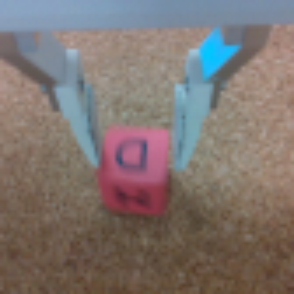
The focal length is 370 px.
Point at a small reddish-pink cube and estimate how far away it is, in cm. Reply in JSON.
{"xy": [134, 173], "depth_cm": 17.9}
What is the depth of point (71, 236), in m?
0.209
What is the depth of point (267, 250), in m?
0.198
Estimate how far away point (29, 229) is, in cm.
21.3
